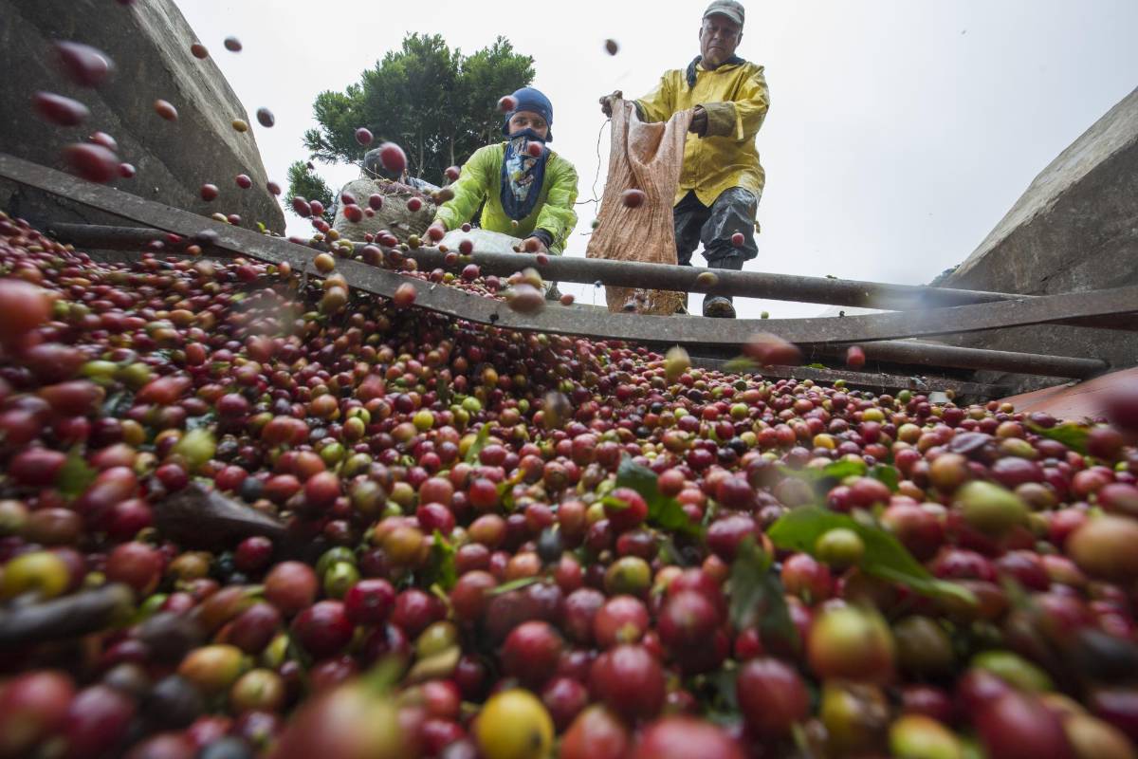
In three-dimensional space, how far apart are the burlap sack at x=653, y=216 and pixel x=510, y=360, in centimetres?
The distance is about 123.3 centimetres.
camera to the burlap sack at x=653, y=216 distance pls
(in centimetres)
267.2 centimetres.
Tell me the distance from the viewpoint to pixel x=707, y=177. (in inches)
Roughly 135.4 inches.
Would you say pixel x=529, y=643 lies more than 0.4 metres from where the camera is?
Yep
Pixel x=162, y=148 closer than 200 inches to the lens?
Yep
